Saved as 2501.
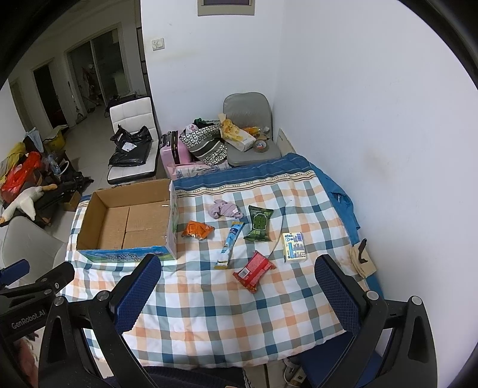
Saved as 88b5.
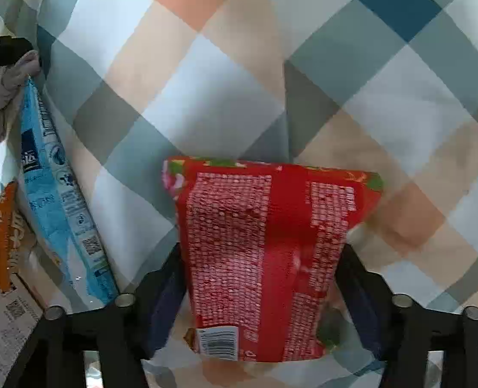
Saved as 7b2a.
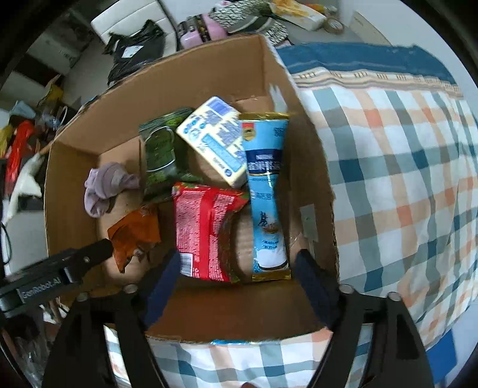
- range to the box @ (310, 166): 12 cm.
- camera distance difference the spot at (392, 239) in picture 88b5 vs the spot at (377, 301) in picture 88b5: 2 cm.
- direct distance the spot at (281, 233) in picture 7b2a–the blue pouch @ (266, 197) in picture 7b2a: 4 cm.
